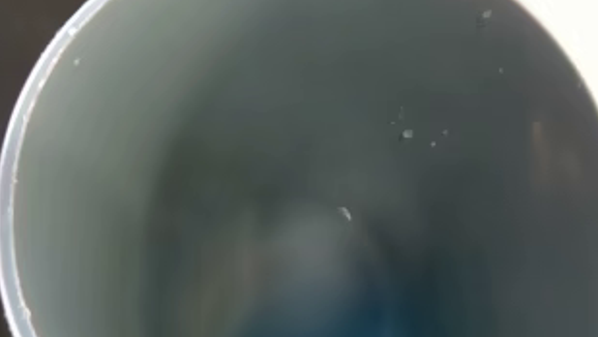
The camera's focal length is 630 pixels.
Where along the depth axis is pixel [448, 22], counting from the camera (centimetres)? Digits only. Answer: 8.8
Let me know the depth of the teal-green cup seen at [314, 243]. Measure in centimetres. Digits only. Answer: 13.8
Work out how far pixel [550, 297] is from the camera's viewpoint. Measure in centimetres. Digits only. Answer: 8.3
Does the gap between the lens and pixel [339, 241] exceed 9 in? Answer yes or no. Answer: No.
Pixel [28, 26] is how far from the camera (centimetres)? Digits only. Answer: 23.1
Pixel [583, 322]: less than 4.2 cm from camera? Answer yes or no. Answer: No.
